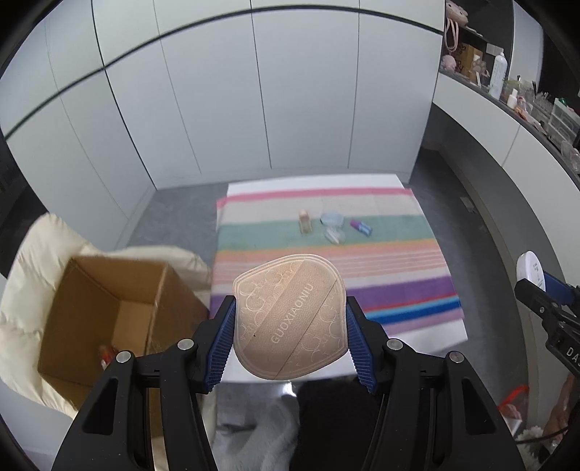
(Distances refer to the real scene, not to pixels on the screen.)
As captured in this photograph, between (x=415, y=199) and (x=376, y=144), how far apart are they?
27.74 inches

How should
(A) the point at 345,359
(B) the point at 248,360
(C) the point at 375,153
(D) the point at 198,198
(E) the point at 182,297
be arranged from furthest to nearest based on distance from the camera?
(D) the point at 198,198 → (C) the point at 375,153 → (A) the point at 345,359 → (E) the point at 182,297 → (B) the point at 248,360

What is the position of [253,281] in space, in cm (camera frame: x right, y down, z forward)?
(-1.8, 1.9, 11.5)

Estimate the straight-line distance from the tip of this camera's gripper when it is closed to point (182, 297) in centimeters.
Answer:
26.1

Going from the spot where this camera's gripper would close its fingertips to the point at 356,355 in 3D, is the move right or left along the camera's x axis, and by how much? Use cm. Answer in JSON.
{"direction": "right", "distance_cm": 3.1}

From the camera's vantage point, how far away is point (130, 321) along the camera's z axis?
441mm

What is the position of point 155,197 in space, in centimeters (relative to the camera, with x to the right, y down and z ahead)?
(-96.9, -34.9, 139.6)

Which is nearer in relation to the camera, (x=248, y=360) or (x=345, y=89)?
(x=248, y=360)

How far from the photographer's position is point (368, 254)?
48.8 centimetres

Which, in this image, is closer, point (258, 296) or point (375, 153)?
point (258, 296)

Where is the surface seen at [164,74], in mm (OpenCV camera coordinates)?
(-648, -893, 774)

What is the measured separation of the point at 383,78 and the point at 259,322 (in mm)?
1199

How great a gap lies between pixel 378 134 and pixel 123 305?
137.2 centimetres

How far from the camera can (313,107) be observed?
0.98 metres

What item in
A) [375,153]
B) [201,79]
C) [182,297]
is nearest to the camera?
[182,297]

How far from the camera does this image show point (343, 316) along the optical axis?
0.362 ft

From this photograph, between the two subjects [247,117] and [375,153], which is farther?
[375,153]

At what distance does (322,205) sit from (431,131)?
170.2 cm

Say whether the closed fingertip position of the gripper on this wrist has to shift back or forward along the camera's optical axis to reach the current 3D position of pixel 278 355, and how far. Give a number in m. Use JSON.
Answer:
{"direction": "back", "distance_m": 0.028}

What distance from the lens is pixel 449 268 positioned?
3.063 feet

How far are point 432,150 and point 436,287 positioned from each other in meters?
1.80

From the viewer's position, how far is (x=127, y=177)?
110.8 cm

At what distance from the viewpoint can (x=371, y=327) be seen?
8.9 cm

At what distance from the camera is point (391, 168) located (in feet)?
4.09

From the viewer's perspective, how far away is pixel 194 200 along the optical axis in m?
1.32

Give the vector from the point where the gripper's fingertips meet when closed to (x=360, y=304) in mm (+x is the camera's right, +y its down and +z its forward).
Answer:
(144, 85, 291)

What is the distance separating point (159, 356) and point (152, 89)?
54.15 inches
